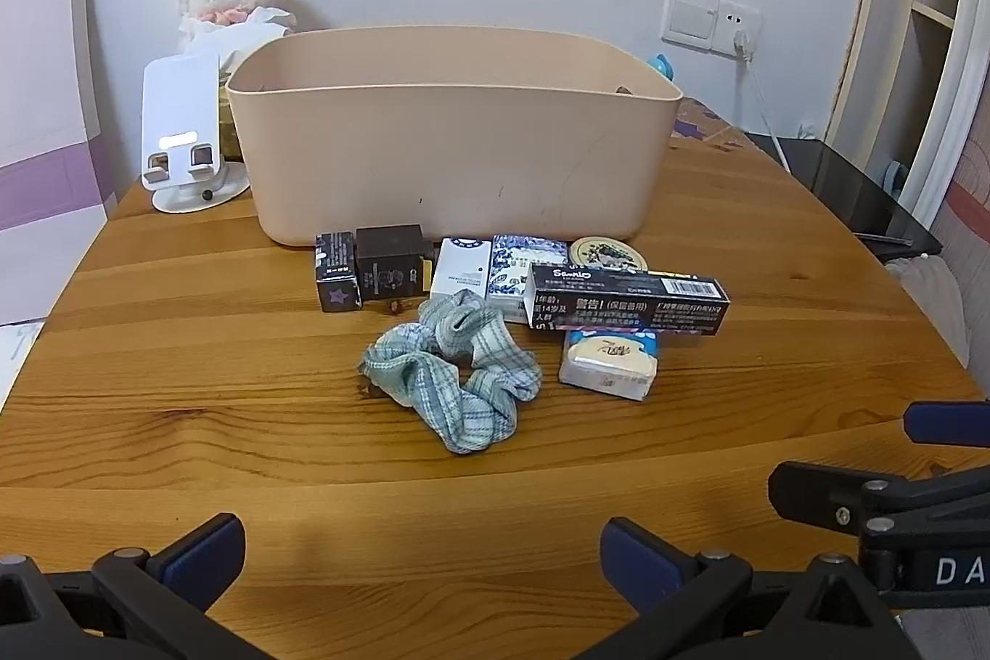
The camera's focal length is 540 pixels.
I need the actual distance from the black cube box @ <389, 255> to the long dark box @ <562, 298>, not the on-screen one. ~10.2 cm
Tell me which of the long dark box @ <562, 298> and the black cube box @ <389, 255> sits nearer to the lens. the long dark box
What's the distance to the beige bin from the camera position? ~28.1 cm
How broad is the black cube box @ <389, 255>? ~3.8 cm
